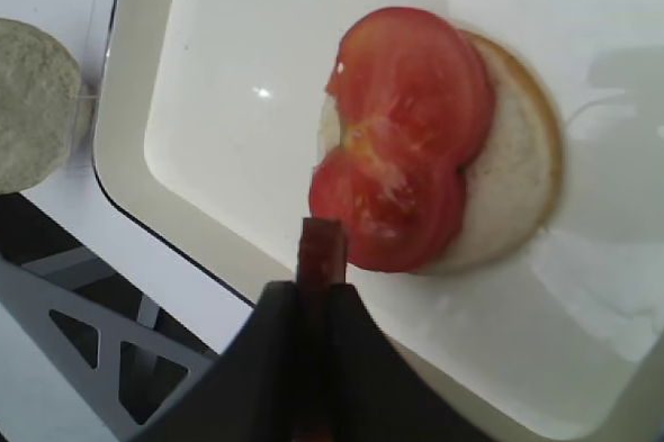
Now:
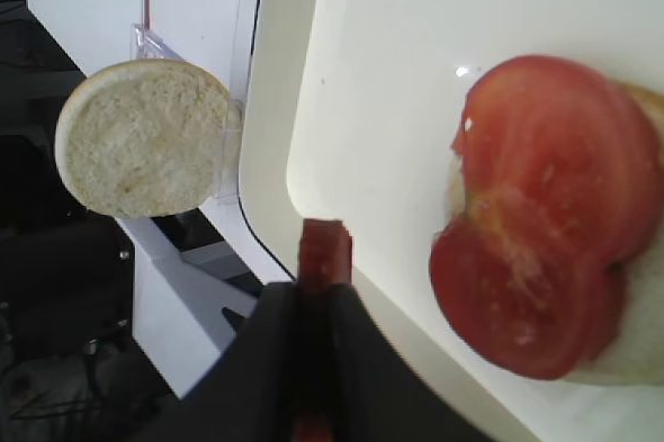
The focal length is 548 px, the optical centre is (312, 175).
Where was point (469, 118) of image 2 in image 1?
[342, 62]
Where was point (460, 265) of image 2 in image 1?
[337, 190]
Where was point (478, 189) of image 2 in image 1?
[351, 122]
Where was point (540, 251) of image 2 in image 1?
[404, 164]
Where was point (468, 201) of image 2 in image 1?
[343, 134]
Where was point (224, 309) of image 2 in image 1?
[53, 311]
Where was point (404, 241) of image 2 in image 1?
[273, 190]
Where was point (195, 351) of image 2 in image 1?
[18, 362]
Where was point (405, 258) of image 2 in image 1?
[275, 206]
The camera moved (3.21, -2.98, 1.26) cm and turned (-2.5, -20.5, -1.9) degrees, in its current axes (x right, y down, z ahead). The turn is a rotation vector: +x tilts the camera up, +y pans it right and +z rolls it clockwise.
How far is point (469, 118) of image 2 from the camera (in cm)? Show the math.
Match in image 1: (342, 62)
Lens distortion: small
Without the rotation = (342, 62) rotated by (2.5, 20.5, 1.9) degrees = (558, 30)
Shift in x = 558 - 469 = 89 px
Pixels from centre = 558 - 312 = 246 px
Depth = (focal length × move right - pixels from centre × move ahead) / shift = (548 × 3.21 - 246 × 1.26) / 89 = (1759.08 - 309.96) / 89 = 1449.12 / 89 = 16.3 cm
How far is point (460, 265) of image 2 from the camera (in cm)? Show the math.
Match in image 1: (337, 190)
Lens distortion: small
Without the rotation = (337, 190) rotated by (2.5, 20.5, 1.9) degrees = (546, 170)
Shift in y = 170 - 265 = -95 px
Pixels from centre = 170 - 175 = -5 px
Depth = (focal length × move down - pixels from centre × move ahead) / shift = (548 × (-2.98) - (-5) × 1.26) / (-95) = (-1633.04 - (-6.3)) / (-95) = -1626.74 / (-95) = 17.1 cm
